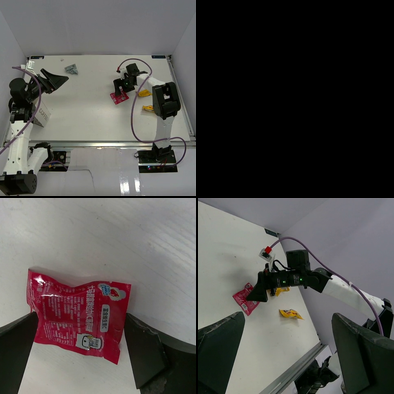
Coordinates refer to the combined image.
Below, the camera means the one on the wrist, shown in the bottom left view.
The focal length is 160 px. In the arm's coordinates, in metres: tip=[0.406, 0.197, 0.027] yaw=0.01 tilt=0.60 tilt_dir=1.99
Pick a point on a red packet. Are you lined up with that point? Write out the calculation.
Red packet: at (79, 316)
Where the gripper would land if lowered vertically: (80, 316)
Gap right in the image ≈ 0.002 m
Gap up in the image ≈ 0.005 m
Image right, in the arm's axes = (cos(yaw), sin(yaw)) = (cos(0.01), sin(0.01)) = (1.000, 0.010)
Image up, in the arm's axes = (-sin(yaw), cos(yaw)) = (-0.010, 1.000)
Move = gap right × image right + gap up × image up = 0.002 × (1.000, 0.010) + 0.005 × (-0.010, 1.000) = (0.002, 0.005) m
Target = tip + move = (0.406, 0.197) + (0.002, 0.005) = (0.408, 0.202) m
Length of the move = √(0.002² + 0.005²) = 0.005 m
Lined up (within 0.02 m)? 0.005 < 0.02, so yes
